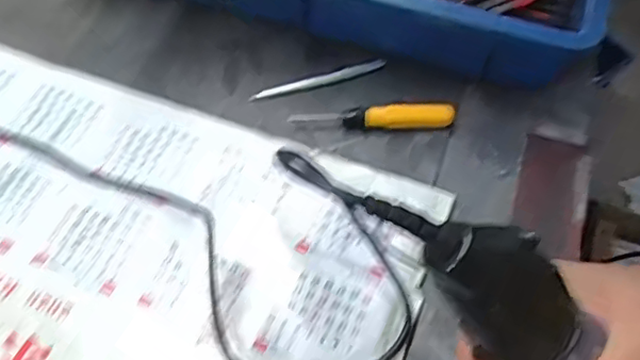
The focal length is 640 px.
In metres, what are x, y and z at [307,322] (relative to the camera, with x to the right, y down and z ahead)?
(-0.008, 0.090, 0.412)

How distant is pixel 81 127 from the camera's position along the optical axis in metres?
0.490

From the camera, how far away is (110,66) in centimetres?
51.0

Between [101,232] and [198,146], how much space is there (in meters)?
0.092

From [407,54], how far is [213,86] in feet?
0.512

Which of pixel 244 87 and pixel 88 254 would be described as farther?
pixel 244 87

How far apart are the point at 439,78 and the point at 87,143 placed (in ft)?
0.904

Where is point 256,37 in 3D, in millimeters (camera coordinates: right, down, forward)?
(-53, -118, 526)

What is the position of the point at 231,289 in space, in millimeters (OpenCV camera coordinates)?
(-58, 71, 424)

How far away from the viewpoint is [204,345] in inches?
16.10

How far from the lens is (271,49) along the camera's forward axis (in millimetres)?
526

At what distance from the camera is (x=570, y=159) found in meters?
0.468

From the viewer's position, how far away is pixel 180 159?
475 mm

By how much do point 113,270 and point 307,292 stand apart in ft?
0.436

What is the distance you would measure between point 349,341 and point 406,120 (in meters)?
0.168

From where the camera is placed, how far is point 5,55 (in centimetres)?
51.8

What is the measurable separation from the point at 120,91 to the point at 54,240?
127 millimetres

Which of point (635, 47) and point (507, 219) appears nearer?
point (507, 219)

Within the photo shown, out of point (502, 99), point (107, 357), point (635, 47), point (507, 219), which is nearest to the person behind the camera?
point (107, 357)

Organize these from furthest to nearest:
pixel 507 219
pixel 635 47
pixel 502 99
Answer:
pixel 635 47 → pixel 502 99 → pixel 507 219

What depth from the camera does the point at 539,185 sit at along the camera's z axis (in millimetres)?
453

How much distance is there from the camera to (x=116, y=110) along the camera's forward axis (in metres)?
0.494

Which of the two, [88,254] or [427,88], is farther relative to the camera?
[427,88]
